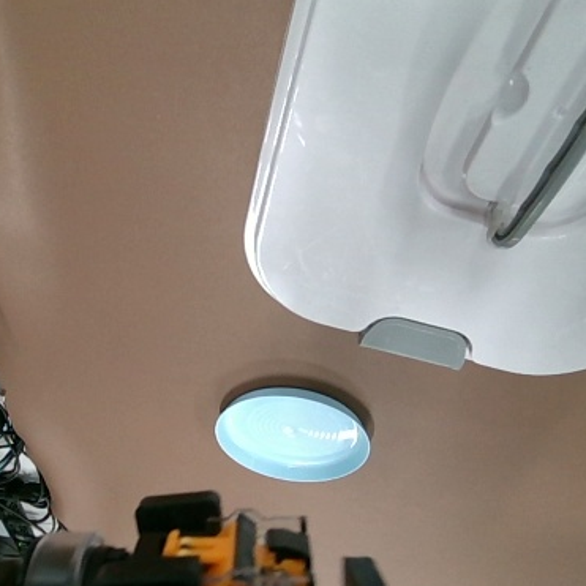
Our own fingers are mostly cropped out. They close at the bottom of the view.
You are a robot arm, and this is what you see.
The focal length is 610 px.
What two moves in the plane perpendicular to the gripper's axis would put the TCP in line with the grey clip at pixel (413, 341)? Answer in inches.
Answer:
Right: 5.1 inches and up: 1.7 inches
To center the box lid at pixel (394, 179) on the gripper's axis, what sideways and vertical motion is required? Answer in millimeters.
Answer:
Right: 95 millimeters and up: 128 millimeters
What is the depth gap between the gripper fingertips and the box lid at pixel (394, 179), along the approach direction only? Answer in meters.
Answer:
0.147 meters
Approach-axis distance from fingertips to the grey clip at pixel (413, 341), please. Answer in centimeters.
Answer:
21.4 centimeters
